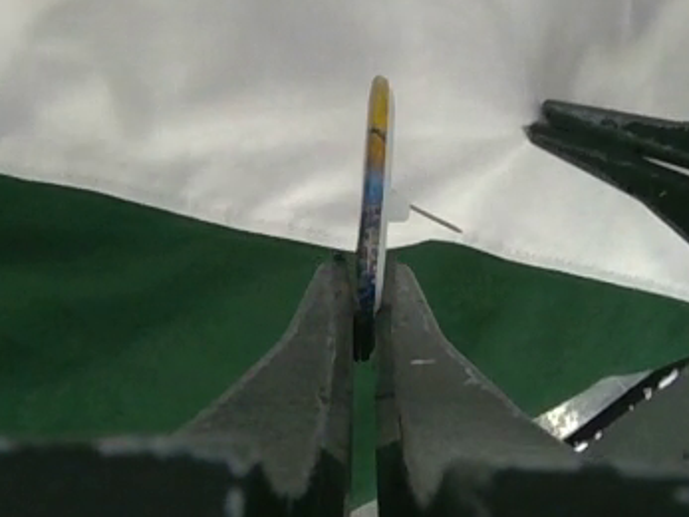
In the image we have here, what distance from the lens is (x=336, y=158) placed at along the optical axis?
21.2cm

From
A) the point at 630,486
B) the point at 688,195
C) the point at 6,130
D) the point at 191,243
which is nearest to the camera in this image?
the point at 630,486

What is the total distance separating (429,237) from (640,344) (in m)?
0.088

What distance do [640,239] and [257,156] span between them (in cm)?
11.9

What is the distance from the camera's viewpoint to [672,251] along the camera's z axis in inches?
10.12

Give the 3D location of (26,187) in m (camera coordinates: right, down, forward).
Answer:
(-0.071, -0.016, 0.194)

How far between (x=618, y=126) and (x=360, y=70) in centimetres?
6.3

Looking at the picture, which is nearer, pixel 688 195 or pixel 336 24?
pixel 688 195

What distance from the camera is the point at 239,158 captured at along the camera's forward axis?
0.670 feet

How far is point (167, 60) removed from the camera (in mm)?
191

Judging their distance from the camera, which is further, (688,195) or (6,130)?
(6,130)

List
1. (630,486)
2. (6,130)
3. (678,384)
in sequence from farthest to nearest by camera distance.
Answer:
(678,384)
(6,130)
(630,486)

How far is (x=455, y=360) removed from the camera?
0.328 feet

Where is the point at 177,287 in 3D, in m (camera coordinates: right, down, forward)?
(-0.041, 0.007, 0.214)

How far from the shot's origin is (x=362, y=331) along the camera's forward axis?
4.46 inches

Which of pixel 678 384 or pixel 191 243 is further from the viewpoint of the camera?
pixel 678 384

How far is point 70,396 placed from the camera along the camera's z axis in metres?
0.219

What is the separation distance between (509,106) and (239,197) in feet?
0.242

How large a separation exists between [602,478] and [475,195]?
197 millimetres

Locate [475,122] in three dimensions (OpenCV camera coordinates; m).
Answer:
(0.034, -0.035, 0.219)

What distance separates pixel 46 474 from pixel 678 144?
0.159 metres

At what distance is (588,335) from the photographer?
26.3 cm

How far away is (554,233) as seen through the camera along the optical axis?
242mm
